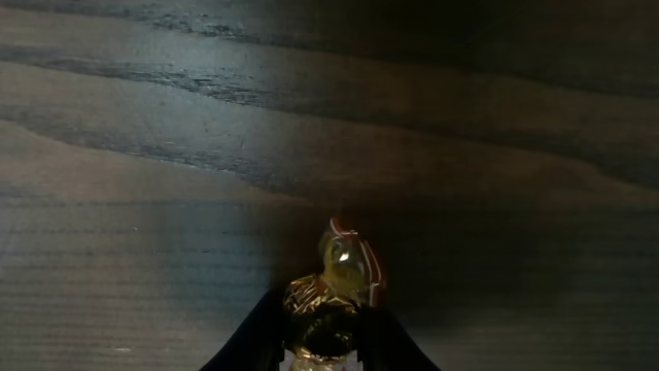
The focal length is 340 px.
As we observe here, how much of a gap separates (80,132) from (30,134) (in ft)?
0.040

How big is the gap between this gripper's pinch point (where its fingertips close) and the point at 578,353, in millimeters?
78

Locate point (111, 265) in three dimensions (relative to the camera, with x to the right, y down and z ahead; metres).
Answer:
(-0.059, 0.021, 0.091)

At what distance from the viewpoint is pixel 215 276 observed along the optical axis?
0.092m

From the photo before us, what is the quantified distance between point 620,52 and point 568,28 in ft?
0.042

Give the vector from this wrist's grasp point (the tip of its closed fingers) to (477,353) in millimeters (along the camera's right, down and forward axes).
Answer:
(45, 19, 2)

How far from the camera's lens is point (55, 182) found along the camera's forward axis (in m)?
0.083

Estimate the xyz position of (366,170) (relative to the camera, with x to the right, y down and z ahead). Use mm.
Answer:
(9, -4, 81)

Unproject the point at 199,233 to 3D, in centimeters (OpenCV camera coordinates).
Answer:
(-3.3, 1.2, 8.7)

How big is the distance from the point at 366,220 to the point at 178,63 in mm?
56

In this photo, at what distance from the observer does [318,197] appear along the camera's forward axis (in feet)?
0.273

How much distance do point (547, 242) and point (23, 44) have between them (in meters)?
0.131

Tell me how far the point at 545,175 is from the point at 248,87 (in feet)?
0.238

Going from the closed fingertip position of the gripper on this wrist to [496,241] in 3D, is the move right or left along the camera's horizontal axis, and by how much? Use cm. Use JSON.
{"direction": "right", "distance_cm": 4.4}

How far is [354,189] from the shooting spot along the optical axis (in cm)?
8.2

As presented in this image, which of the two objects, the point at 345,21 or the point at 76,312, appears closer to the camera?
the point at 345,21

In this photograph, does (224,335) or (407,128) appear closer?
(407,128)

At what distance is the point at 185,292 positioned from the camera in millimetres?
94

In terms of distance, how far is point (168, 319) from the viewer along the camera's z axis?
9.8 centimetres

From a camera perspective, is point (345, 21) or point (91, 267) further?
point (91, 267)

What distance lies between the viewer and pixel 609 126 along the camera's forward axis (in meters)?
0.076

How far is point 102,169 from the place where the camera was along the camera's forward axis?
8.1 cm

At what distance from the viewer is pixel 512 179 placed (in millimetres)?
81

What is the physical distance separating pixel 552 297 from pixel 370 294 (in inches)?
2.15

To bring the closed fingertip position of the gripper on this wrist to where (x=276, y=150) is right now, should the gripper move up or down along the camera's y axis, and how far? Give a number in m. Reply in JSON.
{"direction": "up", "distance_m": 0.039}
